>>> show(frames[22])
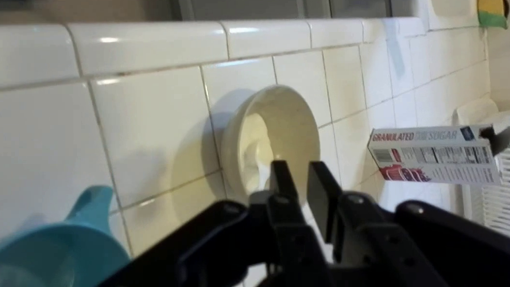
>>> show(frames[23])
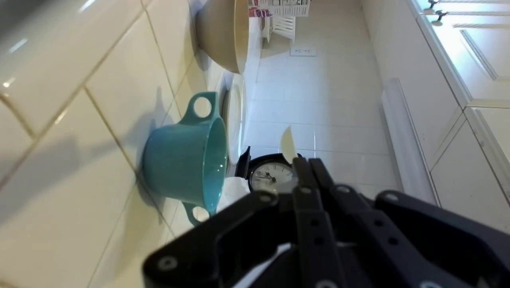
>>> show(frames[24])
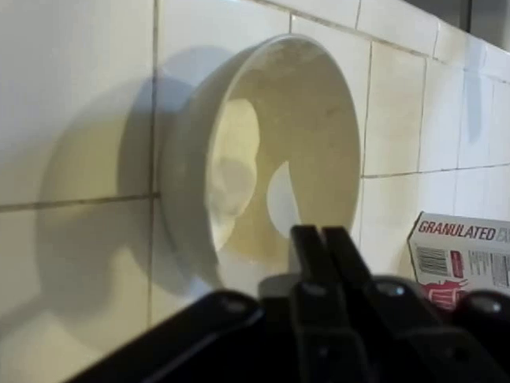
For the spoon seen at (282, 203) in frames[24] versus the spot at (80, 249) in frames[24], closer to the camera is the spot at (80, 249) in frames[24].
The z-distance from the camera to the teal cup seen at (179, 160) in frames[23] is 26 cm.
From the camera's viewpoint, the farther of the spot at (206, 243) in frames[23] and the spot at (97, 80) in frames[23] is the spot at (97, 80) in frames[23].
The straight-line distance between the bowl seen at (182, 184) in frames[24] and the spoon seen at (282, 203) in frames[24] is 9 cm.
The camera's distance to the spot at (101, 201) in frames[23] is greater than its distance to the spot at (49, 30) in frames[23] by 5 cm.
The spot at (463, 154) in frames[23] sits 59 cm from the camera.
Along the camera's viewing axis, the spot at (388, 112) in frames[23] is 96 cm out.
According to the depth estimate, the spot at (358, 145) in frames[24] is 30 cm from the camera.
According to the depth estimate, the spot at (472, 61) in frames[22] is 111 cm from the camera.
